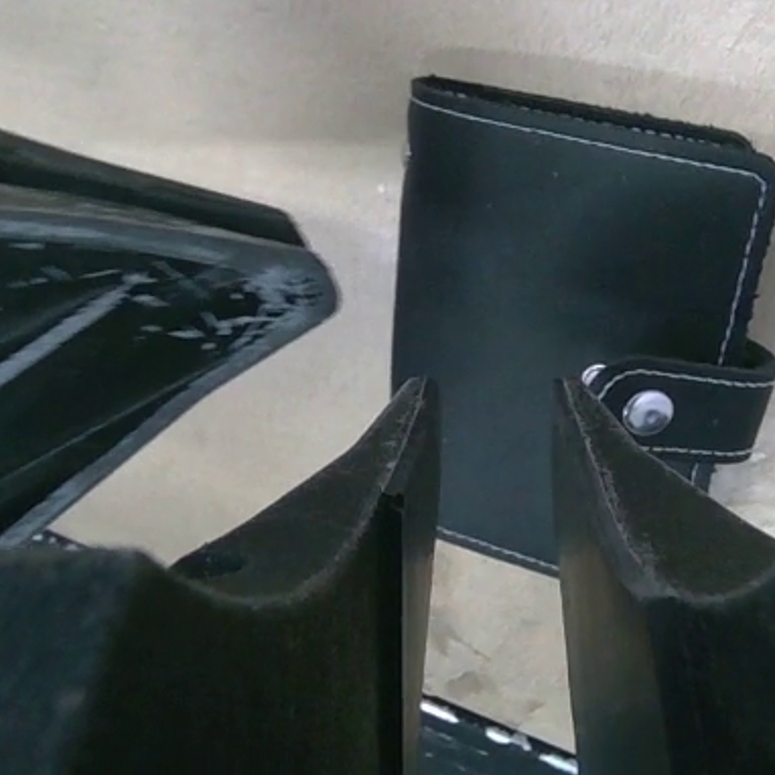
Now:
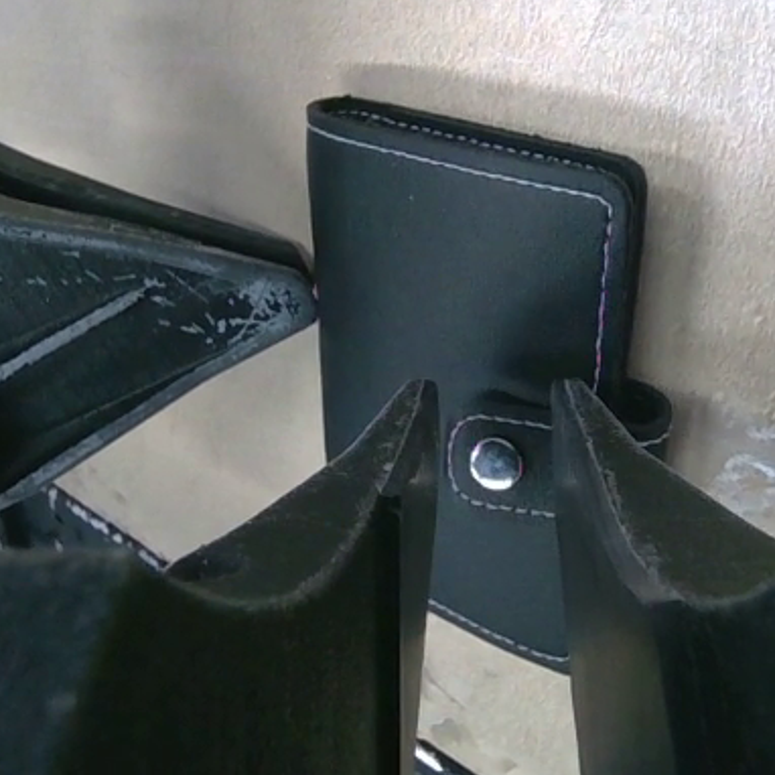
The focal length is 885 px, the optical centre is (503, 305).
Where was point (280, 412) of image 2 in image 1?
[299, 389]
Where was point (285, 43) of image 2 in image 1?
[369, 18]
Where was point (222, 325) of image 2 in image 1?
moved
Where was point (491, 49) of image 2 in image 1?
[625, 44]
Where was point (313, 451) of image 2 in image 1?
[335, 425]
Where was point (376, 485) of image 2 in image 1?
on the gripper
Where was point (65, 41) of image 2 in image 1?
out of view
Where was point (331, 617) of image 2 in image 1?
on the gripper
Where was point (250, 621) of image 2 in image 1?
on the gripper
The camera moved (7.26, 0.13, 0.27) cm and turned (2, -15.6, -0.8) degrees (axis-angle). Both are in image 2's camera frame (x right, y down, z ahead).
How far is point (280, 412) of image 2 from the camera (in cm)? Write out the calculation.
In image 1: (299, 389)
Lens distortion: small
Corrected for the turn = (299, 389) rotated by (-2, 15.6, 0.8) degrees = (542, 417)
Parallax in x = 542 - 280 = 262 px
Pixels from centre = 542 - 503 = 39 px
Depth = (focal length * move right - pixels from centre * move ahead) / parallax = (885 * 7.26 - 39 * 0.27) / 262 = (6425.1 - 10.53) / 262 = 6414.57 / 262 = 24.5 cm
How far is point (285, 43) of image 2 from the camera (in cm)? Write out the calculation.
In image 1: (369, 18)
Lens distortion: small
Corrected for the turn = (369, 18) rotated by (-2, 15.6, 0.8) degrees = (615, 53)
Parallax in x = 615 - 285 = 330 px
Pixels from centre = 615 - 503 = 112 px
Depth = (focal length * move right - pixels from centre * move ahead) / parallax = (885 * 7.26 - 112 * 0.27) / 330 = (6425.1 - 30.24) / 330 = 6394.86 / 330 = 19.4 cm
